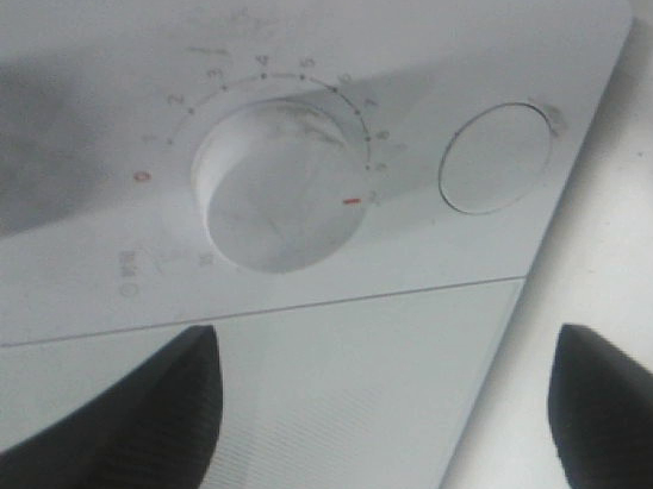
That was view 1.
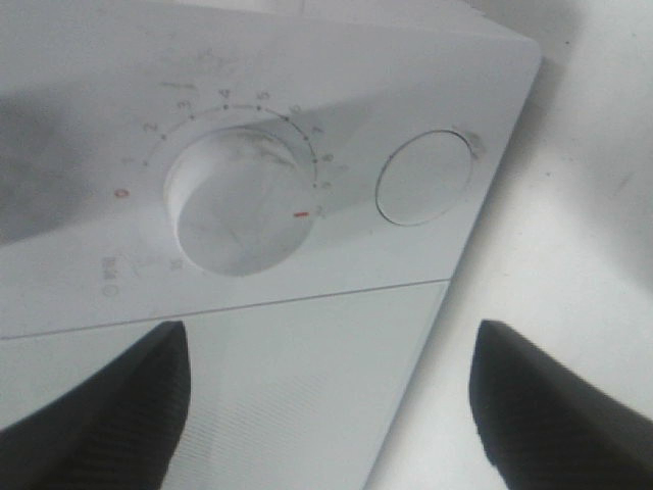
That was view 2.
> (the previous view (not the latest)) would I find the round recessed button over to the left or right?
Right
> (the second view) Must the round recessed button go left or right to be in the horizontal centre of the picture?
Left
